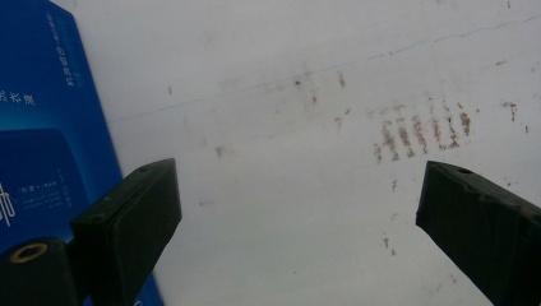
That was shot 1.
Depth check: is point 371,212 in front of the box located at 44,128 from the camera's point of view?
no
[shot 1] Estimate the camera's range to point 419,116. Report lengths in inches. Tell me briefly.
Measured from the camera, point 419,116 is 7.9 inches away.
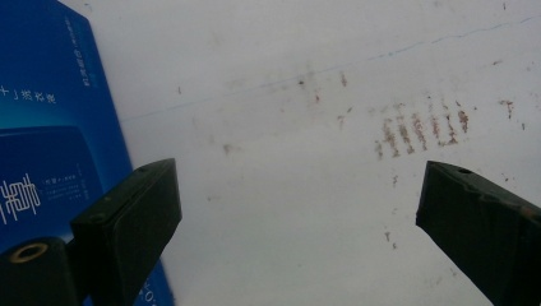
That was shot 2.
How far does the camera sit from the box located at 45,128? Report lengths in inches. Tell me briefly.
Seen from the camera, the box located at 45,128 lies at a depth of 5.8 inches.
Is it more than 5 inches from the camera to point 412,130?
yes
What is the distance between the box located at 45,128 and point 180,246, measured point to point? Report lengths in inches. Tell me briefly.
The distance of the box located at 45,128 from point 180,246 is about 5.1 inches.
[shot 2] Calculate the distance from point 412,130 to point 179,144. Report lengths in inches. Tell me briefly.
The distance of point 412,130 from point 179,144 is about 7.1 inches.
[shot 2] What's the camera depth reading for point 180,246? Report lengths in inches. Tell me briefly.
In camera coordinates, point 180,246 has a depth of 8.9 inches.
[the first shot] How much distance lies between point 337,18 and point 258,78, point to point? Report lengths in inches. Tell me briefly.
distance from point 337,18 to point 258,78 is roughly 2.8 inches
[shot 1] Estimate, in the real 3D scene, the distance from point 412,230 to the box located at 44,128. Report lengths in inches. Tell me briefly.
From point 412,230 to the box located at 44,128 it is 9.8 inches.
